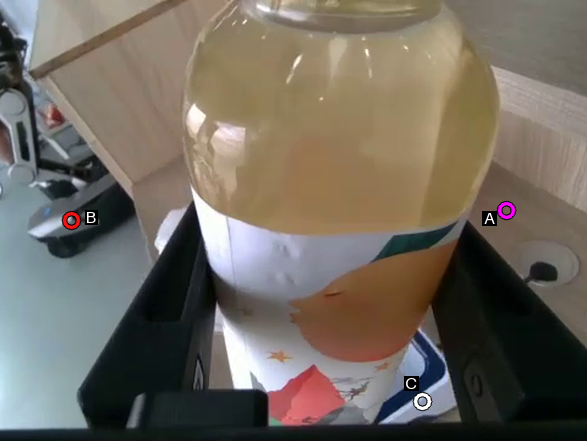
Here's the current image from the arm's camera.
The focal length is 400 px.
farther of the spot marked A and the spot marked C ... the spot marked A
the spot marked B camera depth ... 6.0 ft
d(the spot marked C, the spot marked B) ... 6.2 ft
